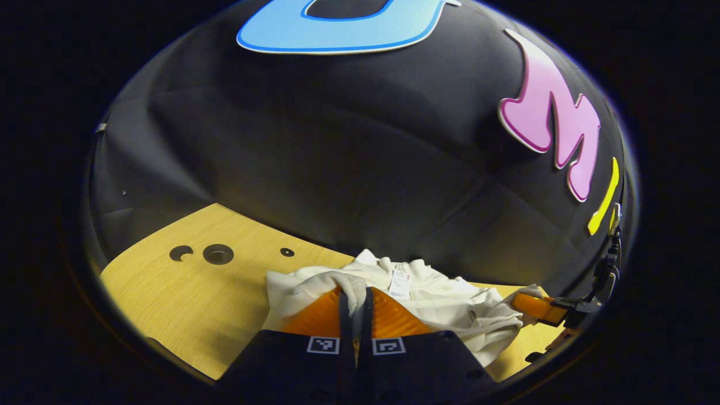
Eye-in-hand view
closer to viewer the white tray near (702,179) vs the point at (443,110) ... Not visible
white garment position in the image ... (435,301)
